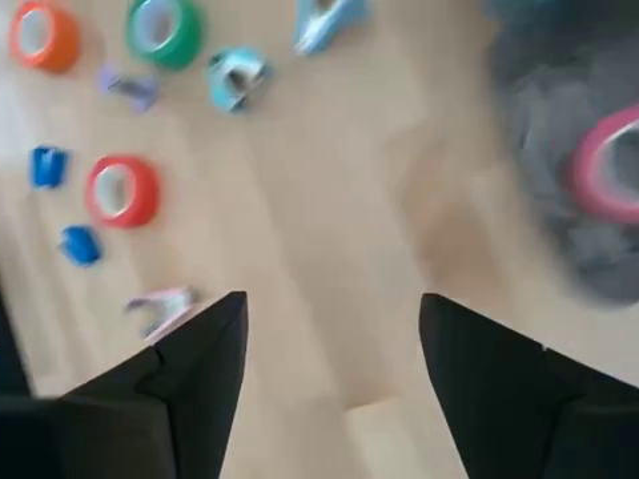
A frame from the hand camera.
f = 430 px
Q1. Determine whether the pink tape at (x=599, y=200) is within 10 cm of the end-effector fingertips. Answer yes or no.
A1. No.

